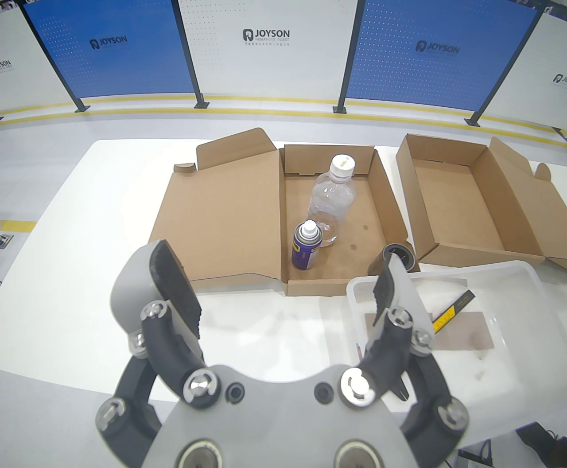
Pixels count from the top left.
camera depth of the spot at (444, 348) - 325 mm
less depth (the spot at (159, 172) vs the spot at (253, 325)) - the spot at (253, 325)
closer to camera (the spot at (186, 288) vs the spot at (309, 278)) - the spot at (186, 288)
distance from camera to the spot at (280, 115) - 2152 mm
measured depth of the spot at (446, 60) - 1738 mm
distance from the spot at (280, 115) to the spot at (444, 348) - 2365 mm
